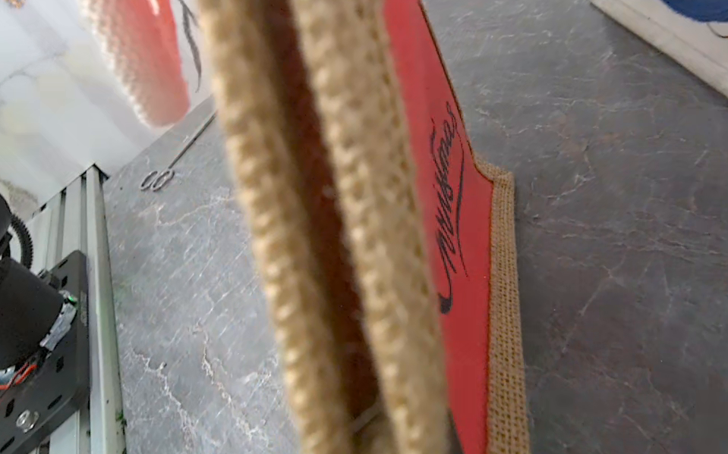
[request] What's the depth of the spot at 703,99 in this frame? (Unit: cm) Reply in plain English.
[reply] The distance between the camera and the spot at 703,99 comes out to 25.6 centimetres.
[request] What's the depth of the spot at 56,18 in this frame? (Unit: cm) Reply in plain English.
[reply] The distance between the camera and the spot at 56,18 comes out to 61.1 centimetres.
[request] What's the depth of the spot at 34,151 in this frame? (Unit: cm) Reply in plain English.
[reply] The distance between the camera and the spot at 34,151 comes out to 67.4 centimetres.
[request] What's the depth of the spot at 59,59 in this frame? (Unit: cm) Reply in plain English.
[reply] The distance between the camera and the spot at 59,59 comes out to 63.1 centimetres.
